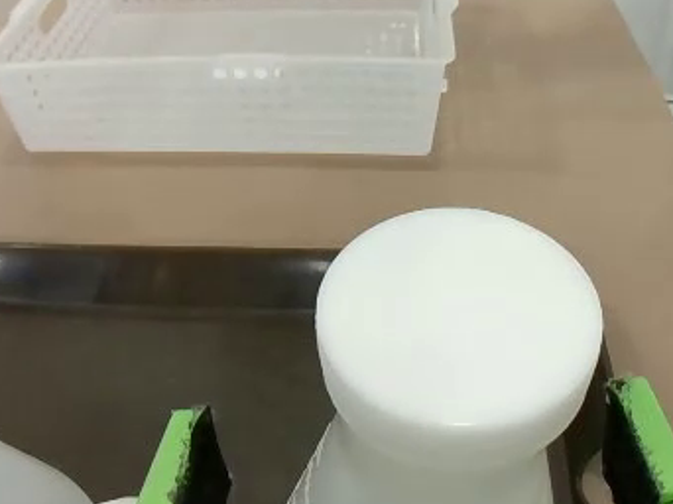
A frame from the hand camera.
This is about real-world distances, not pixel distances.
distance between the point at (195, 126) and the point at (666, 0): 52 inches
camera depth of the point at (6, 312): 14 inches
distance camera to the point at (660, 24): 55 inches
farther item, the point at (260, 184) vs the point at (485, 0): the point at (485, 0)
the point at (666, 0) camera depth: 54 inches
